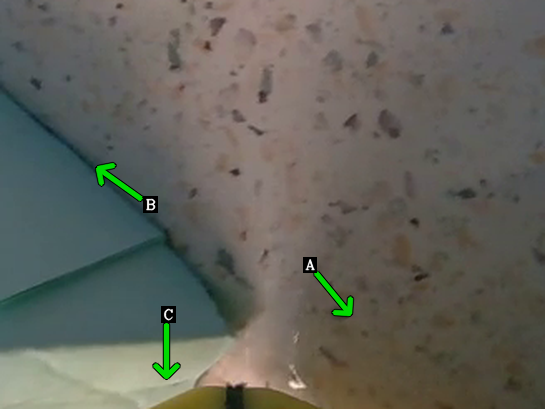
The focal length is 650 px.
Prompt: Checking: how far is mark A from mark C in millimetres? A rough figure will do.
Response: That's roughly 29 mm.

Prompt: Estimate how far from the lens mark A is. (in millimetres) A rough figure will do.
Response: 89 mm, roughly.

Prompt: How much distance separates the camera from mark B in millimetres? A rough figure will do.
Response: 110 mm from the camera.

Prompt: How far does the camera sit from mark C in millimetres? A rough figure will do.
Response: Depth: 97 mm.

